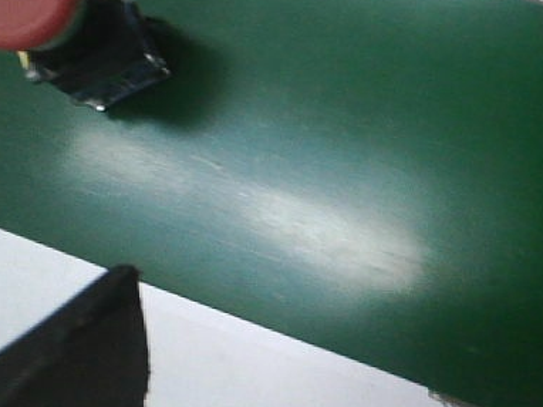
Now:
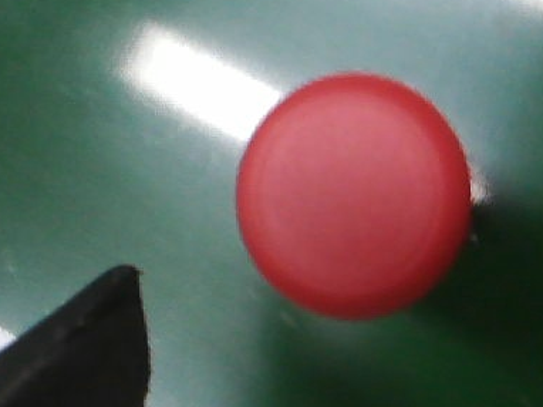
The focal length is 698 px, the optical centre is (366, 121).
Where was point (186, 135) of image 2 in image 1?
hidden
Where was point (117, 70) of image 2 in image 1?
hidden
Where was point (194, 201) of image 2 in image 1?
[76, 111]
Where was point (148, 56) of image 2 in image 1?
hidden
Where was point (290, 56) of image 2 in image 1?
hidden
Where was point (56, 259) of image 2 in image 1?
out of view
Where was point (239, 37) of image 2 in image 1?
hidden
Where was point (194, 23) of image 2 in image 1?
out of view
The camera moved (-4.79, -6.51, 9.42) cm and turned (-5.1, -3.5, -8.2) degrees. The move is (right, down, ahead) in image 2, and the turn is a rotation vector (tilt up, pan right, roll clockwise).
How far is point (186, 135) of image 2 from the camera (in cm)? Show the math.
In image 1: hidden, so can't triangulate
Depth by eye ≈ 19.1 cm
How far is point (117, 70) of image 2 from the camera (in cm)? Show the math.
In image 1: hidden, so can't triangulate
Depth by eye ≈ 19.6 cm
